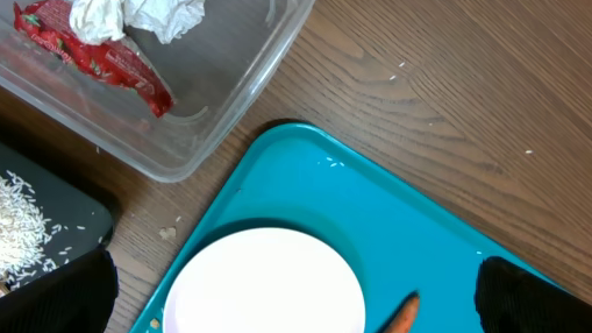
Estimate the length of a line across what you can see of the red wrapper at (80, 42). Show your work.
True size ≈ 12.9 cm
Opposite edges: (28, 6), (171, 104)
Size in the image = √((171 - 28)² + (104 - 6)²) = 173 px
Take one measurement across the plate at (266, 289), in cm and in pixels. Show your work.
True size ≈ 17.4 cm
Opposite edges: (172, 287), (359, 287)
Size in the image = 359 - 172 = 187 px
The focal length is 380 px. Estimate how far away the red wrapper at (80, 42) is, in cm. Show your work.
Depth = focal length · true size / size in the image = 380 · 12.9 / 173 = 28.3 cm
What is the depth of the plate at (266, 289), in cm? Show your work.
Depth = focal length · true size / size in the image = 380 · 17.4 / 187 = 35.4 cm
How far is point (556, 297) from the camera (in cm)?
7.0
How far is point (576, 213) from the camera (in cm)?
39.9
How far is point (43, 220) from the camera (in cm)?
33.1
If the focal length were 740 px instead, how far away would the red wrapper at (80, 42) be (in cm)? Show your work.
Depth = focal length · true size / size in the image = 740 · 12.9 / 173 = 55.2 cm
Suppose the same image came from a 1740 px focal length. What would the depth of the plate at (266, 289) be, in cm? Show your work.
Depth = focal length · true size / size in the image = 1740 · 17.4 / 187 = 161.9 cm
